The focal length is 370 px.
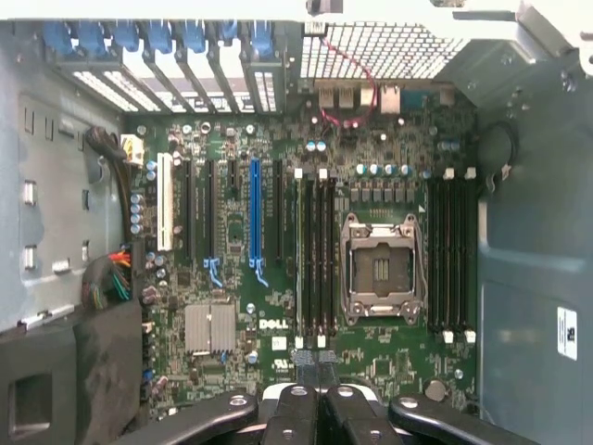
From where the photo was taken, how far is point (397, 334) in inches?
13.60

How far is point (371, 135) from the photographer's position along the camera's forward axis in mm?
345

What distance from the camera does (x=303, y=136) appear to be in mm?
344

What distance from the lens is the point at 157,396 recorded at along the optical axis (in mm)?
337

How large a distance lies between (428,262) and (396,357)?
0.312 feet

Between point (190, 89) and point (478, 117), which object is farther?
point (478, 117)

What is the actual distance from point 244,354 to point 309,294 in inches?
3.31

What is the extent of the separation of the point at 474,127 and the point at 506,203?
0.085 m

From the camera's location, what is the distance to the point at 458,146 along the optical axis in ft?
1.114

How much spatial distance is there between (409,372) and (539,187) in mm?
199

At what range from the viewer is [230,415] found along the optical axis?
0.081 meters

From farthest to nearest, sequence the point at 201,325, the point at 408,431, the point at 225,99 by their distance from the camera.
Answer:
the point at 201,325 → the point at 225,99 → the point at 408,431

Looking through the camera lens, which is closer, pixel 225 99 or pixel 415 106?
pixel 225 99

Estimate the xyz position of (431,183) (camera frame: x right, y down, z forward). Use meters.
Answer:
(0.128, -0.041, 0.343)

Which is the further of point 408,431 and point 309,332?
point 309,332

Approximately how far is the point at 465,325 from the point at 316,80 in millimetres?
262

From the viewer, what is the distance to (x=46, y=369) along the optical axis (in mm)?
209

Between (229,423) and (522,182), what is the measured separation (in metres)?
0.294

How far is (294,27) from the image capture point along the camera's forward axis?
0.715 ft

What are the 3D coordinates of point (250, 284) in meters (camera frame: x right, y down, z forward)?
(-0.042, 0.054, 0.342)

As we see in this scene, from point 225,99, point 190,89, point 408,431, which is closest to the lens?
point 408,431

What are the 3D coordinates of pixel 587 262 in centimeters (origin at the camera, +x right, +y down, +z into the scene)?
(17.9, 2.2, 22.1)

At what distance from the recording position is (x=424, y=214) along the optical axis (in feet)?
1.137
